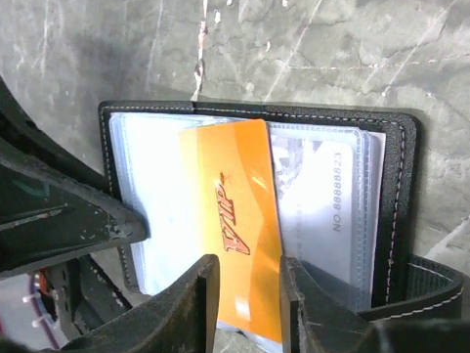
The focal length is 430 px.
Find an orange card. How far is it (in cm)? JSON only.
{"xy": [228, 156], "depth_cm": 16.2}
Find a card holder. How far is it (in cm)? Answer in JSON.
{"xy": [417, 286], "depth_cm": 12.4}
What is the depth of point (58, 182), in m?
0.196
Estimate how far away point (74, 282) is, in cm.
35.3
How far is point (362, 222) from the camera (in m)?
0.128
